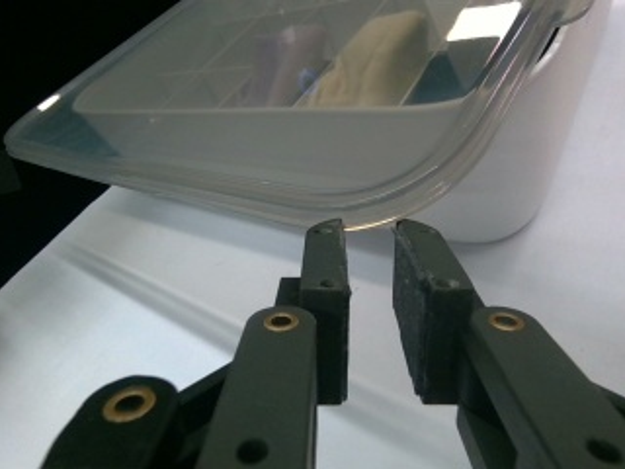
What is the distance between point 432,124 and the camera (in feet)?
0.451

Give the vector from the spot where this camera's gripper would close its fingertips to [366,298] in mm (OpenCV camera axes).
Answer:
(10, 22, 81)

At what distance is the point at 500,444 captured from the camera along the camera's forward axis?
66mm

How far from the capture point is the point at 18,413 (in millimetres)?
244

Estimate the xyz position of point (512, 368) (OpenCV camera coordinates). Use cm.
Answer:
(2.9, 1.9, 5.9)

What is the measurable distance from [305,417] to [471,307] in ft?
0.127

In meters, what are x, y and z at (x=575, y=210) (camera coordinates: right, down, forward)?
(0.115, -0.011, 0.179)

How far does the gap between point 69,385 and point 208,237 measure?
11.1 centimetres

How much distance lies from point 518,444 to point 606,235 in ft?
0.490

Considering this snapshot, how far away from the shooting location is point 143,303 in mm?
258

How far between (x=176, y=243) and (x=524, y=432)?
26.1 centimetres

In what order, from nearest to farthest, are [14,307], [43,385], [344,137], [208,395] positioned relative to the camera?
1. [208,395]
2. [344,137]
3. [43,385]
4. [14,307]

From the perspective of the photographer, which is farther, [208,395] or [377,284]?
[377,284]

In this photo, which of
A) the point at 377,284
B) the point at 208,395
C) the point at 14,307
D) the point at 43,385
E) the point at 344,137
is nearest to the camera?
the point at 208,395

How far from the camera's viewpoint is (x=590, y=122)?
0.687 ft

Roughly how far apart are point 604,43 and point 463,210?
0.171 m

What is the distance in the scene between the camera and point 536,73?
12.9 centimetres

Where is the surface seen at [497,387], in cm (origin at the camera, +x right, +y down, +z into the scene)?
(2.7, 2.2, 6.0)

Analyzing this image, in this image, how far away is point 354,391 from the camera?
0.166 metres

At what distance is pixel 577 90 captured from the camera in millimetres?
207

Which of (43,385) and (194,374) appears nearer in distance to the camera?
(194,374)

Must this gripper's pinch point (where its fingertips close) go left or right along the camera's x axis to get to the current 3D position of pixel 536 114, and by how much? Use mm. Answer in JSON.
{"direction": "right", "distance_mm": 60}

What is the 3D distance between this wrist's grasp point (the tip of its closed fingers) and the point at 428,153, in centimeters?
4.6

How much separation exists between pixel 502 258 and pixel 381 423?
85 mm

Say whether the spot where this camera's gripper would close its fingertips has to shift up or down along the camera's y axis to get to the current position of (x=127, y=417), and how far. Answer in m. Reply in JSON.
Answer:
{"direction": "down", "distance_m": 0.017}

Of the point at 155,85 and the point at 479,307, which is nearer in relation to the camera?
the point at 479,307

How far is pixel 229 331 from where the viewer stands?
0.215 m
